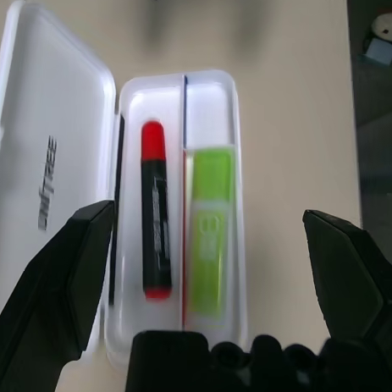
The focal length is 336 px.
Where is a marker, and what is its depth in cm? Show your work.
Location: (154, 222)
Edges: (153, 121), (157, 299)
Size in the image = √((157 − 153)² + (299 − 121)²) = 178 px
Real size ≈ 12.3 cm
Depth = focal length × real size / size in the image = 336 × 12.3 / 178 = 23.2 cm
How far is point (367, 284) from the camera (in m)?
0.080
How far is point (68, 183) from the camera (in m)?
0.204
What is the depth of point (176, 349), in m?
0.063
